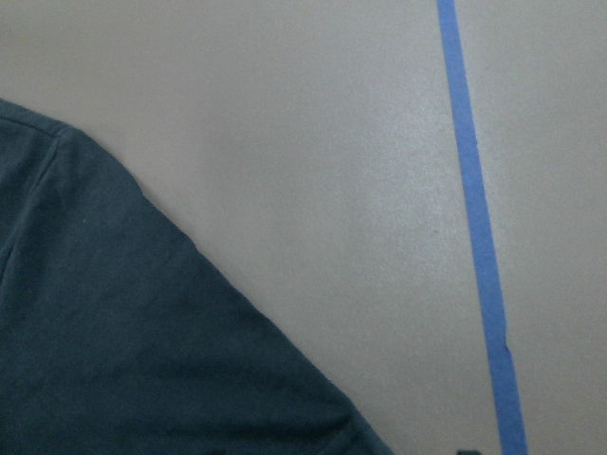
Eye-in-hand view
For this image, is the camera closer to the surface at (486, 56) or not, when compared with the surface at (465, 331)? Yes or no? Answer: No.
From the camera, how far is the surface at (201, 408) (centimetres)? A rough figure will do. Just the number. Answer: 20
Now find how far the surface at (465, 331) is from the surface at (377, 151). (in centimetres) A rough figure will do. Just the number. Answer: 10
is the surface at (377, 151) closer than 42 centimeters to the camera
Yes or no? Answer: Yes.
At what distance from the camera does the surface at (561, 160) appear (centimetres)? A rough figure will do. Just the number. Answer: 22
